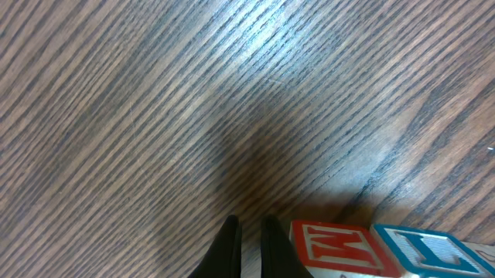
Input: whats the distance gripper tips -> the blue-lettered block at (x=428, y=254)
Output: 6.1 cm
